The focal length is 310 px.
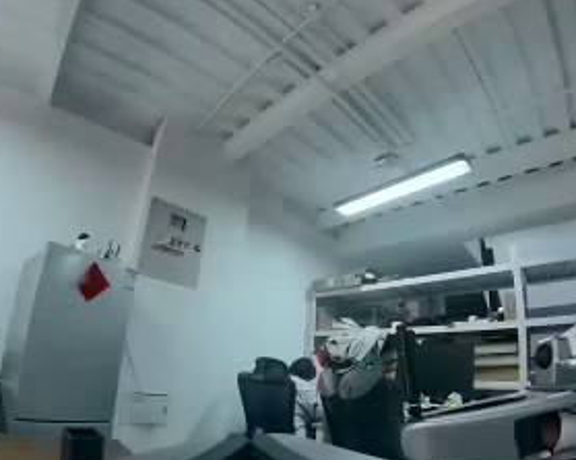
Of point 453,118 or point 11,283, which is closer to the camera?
point 11,283

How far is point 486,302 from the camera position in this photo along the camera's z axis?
12.653ft

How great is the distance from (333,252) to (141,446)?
316.1cm

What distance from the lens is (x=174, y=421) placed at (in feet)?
5.827

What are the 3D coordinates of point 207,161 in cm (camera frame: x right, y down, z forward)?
(-68.0, -59.9, 263.9)

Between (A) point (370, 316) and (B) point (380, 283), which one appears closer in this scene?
(B) point (380, 283)

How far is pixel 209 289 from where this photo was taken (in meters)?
2.298

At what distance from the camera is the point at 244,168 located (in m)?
2.950

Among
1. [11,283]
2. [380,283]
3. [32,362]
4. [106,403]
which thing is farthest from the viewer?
[380,283]

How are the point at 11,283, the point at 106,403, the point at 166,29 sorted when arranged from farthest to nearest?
1. the point at 166,29
2. the point at 11,283
3. the point at 106,403

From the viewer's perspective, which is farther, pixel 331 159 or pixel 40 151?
pixel 331 159

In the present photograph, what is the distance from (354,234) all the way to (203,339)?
8.471 feet

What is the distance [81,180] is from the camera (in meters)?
1.997

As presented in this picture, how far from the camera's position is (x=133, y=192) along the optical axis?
7.479ft

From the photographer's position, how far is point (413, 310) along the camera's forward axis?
2827 mm

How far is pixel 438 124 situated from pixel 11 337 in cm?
327.9

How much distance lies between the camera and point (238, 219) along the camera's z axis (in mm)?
2713

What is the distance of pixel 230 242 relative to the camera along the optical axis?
257.7cm

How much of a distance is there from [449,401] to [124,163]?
2.910 metres

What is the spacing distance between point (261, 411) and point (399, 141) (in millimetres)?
2452

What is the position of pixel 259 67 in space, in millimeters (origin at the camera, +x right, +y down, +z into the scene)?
(-172, -1091, 2013)

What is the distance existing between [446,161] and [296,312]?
204.8 cm

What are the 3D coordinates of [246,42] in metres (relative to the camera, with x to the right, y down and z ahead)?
(-0.237, -1.212, 1.897)
